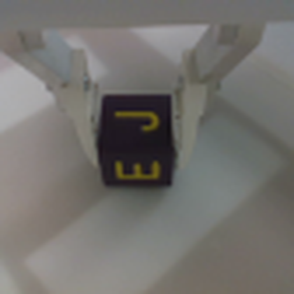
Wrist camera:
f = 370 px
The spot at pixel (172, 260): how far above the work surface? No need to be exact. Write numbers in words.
Zero inches.

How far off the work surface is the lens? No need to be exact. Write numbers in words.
Six inches.

